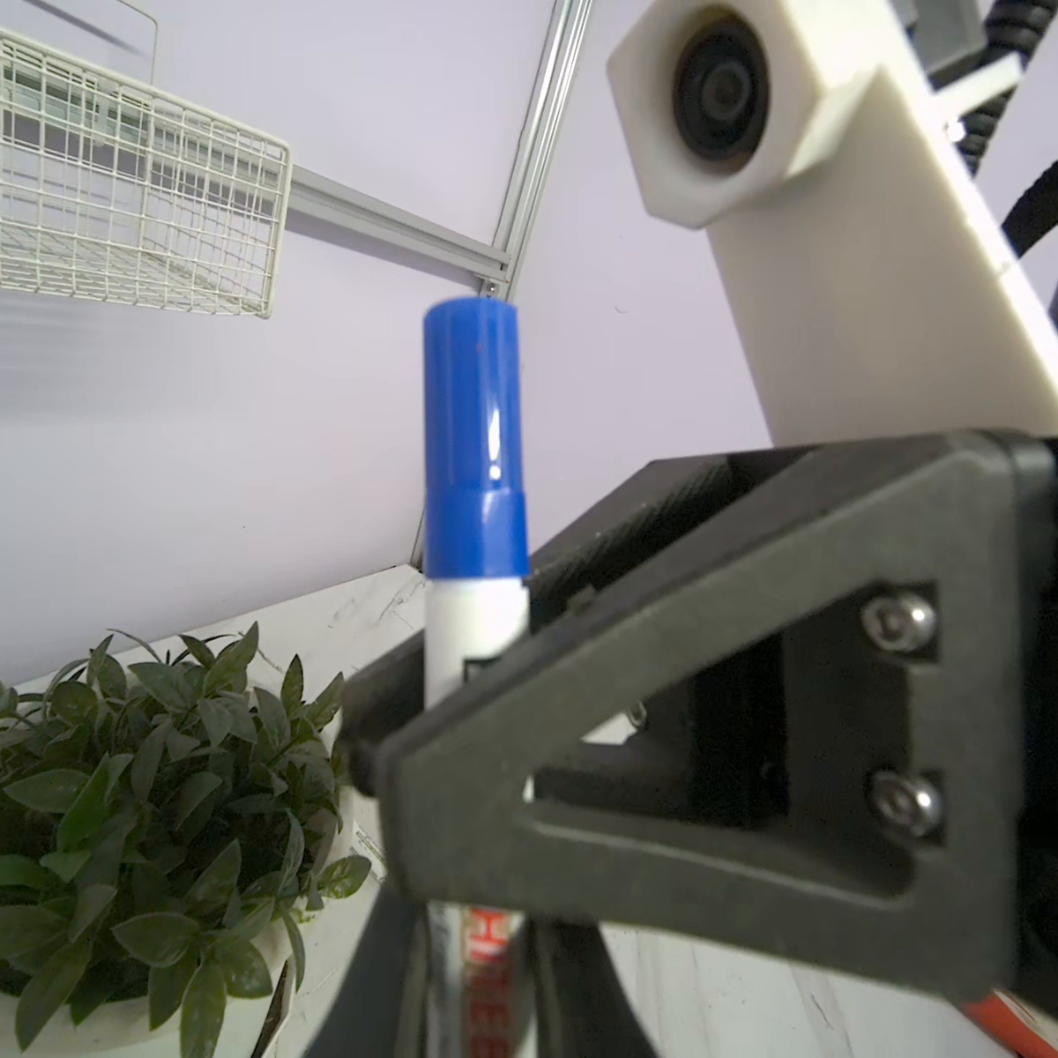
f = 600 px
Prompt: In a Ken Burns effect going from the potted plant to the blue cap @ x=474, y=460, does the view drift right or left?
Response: Right.

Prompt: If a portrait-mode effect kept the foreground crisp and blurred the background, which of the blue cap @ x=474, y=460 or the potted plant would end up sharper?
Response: The blue cap.

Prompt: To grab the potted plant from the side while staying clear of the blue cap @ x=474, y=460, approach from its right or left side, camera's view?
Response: Left.

